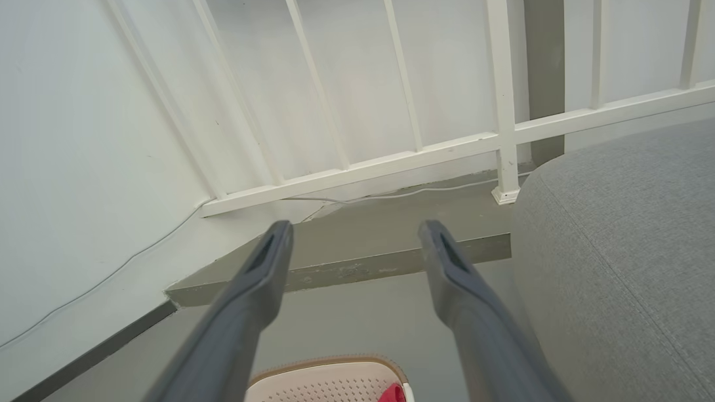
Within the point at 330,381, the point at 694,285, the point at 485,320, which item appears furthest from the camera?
the point at 330,381

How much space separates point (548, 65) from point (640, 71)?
200 mm

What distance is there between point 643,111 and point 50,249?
1.40m

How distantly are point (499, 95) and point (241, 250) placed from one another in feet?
2.77

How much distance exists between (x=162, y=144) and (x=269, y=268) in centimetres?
92.5

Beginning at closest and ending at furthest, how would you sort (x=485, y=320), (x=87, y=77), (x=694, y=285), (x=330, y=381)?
(x=485, y=320) < (x=694, y=285) < (x=330, y=381) < (x=87, y=77)

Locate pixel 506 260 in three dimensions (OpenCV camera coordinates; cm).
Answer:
(34.2, 13.8, 74.9)

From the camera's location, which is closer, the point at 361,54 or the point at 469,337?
the point at 469,337

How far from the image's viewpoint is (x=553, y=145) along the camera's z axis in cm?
92.5

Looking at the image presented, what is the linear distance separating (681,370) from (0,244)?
1137 millimetres

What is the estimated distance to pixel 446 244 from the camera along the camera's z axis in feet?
0.32

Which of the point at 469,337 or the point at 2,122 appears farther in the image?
the point at 2,122

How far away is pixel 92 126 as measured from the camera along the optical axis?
2.440ft

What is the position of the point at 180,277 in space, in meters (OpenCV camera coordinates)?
(-0.538, 0.234, 0.950)

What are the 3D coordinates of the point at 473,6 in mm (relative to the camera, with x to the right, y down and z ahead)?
(301, -505, 840)

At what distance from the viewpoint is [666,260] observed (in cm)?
26.0

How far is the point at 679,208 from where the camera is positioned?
0.29m

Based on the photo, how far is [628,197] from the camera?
328mm

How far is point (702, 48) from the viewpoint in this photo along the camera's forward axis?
2.118 ft

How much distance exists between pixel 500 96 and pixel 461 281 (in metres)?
0.74

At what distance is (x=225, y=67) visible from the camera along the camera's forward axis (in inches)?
29.05

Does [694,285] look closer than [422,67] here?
Yes

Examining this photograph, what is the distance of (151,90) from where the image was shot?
2.629 feet
